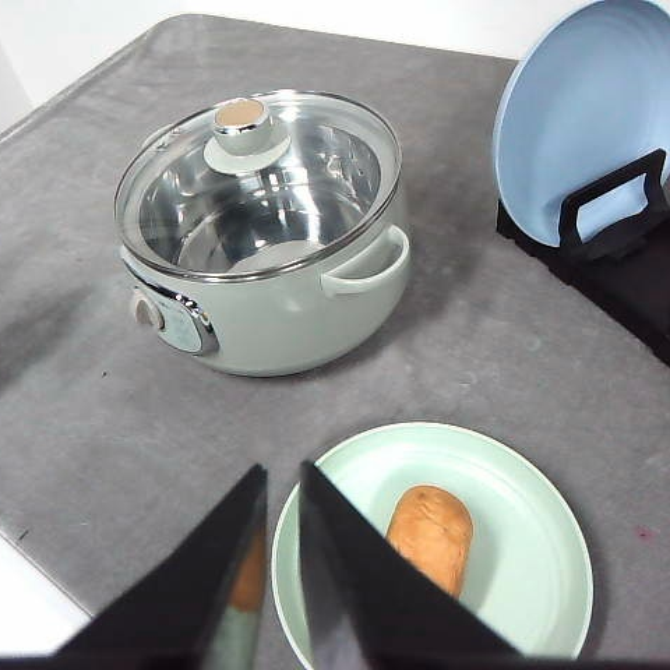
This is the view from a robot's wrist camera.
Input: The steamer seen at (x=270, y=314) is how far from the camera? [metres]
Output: approximately 0.466 m
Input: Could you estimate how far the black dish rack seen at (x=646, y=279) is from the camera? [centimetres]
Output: approximately 53.6 cm
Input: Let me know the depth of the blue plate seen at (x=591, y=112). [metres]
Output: approximately 0.538 m
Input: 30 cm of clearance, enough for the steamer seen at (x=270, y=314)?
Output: yes
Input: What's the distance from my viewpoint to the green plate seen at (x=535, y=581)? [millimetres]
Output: approximately 404 mm
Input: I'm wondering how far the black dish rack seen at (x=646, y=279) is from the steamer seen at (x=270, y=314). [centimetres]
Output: approximately 32.6 cm
